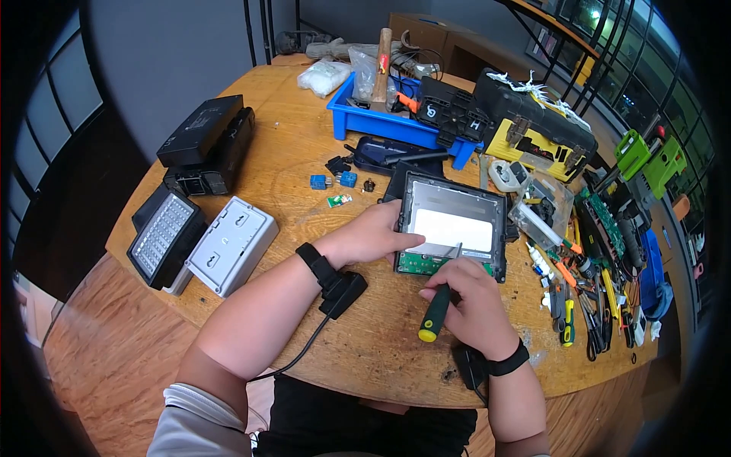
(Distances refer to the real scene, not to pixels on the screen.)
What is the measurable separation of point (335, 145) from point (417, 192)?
8.44 inches

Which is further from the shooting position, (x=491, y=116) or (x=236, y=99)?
(x=491, y=116)

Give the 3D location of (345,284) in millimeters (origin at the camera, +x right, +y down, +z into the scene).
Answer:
(-24, 80, 285)

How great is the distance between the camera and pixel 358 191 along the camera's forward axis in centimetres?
40.6

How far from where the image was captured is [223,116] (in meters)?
0.325

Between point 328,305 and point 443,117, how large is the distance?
34.9 centimetres

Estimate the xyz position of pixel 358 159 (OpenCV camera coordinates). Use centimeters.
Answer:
(-1.2, -11.3, 42.0)

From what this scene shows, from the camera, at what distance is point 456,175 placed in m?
0.451

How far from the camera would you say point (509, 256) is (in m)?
0.364

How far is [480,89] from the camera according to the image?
453 mm

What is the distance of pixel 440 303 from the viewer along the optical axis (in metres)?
0.243

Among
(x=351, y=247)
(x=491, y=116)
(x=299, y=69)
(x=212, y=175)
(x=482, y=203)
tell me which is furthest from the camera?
(x=299, y=69)

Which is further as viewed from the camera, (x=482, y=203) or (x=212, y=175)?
(x=482, y=203)

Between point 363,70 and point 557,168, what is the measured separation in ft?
1.784

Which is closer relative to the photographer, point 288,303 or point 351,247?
point 288,303

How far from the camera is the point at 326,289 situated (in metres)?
0.281

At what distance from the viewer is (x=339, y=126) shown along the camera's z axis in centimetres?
43.4

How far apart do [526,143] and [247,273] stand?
610 millimetres

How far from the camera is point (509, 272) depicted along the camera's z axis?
0.348 metres

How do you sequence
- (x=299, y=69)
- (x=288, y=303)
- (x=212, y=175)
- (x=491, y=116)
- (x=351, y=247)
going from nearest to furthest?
(x=288, y=303) < (x=351, y=247) < (x=212, y=175) < (x=491, y=116) < (x=299, y=69)

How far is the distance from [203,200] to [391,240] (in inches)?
13.77

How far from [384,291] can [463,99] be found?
330mm

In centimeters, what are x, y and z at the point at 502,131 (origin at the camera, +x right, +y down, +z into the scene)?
(29.9, -19.5, 41.9)
